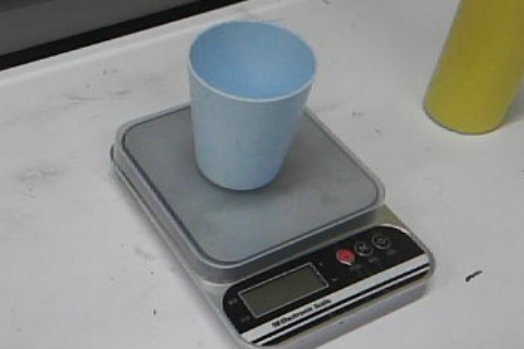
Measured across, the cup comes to 6.4 cm.
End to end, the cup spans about 9.9 cm.
